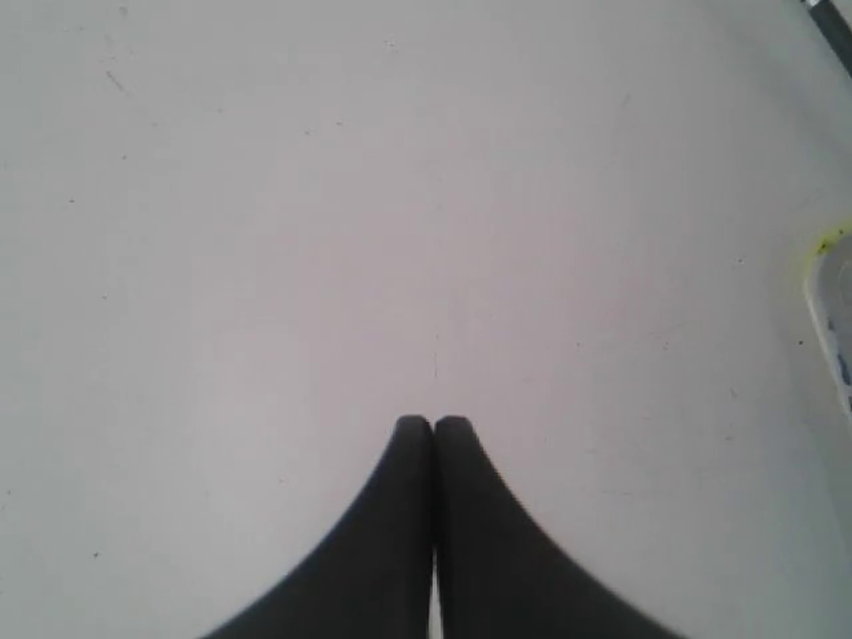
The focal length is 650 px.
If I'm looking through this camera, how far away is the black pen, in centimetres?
29.4
